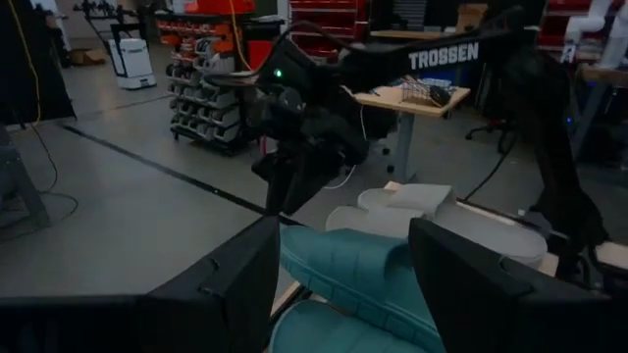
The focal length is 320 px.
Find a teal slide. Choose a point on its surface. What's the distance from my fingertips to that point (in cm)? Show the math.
Where the fingertips would meet: pixel (345, 234), depth ≈ 11.0 cm
Teal slide: pixel (349, 264), depth ≈ 28.6 cm
Forward = object depth − fingertip depth = 28.6 − 11.0 = 17.6 cm
Right of the fingertips ≈ 2.0 cm
Down from the fingertips ≈ 5.8 cm
Total distance = √(forward² + right² + down²) = √(17.6² + 2.0² + 5.8²) = 18.6 cm
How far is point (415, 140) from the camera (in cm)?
340.8
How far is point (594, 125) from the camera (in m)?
2.106
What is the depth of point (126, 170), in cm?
275.9
